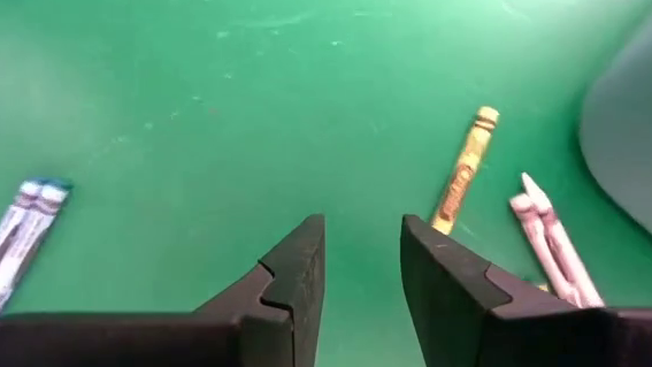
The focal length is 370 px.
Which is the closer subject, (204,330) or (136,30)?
(204,330)

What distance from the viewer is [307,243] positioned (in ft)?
0.279

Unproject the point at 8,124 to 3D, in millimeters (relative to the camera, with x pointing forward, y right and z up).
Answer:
(178, -150, 28)

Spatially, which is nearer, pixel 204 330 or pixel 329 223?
pixel 204 330

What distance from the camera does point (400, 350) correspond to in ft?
0.562

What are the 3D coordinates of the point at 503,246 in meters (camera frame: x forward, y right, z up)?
(0.179, 0.085, -0.030)

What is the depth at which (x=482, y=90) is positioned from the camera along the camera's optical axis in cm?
18.8

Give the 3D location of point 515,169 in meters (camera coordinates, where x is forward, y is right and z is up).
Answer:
(0.184, 0.095, 0.007)

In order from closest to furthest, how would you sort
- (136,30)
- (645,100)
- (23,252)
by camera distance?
(645,100) < (23,252) < (136,30)

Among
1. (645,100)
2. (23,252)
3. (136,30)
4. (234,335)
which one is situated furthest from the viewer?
(136,30)

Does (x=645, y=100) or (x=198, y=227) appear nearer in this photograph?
(x=645, y=100)

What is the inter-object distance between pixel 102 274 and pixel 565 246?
213mm

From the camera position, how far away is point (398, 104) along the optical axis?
18.6 cm

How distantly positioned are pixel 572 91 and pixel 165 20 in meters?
0.212

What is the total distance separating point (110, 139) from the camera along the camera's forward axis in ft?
0.586

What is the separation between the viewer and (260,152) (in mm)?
180

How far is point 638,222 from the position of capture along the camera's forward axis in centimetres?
17.5

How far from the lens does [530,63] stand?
19.1cm

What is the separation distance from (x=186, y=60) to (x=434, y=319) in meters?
0.165

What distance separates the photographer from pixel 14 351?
34 mm

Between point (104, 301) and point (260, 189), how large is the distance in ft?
0.280

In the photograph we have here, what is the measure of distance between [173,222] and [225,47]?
0.292ft

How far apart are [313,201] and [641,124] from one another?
137 mm
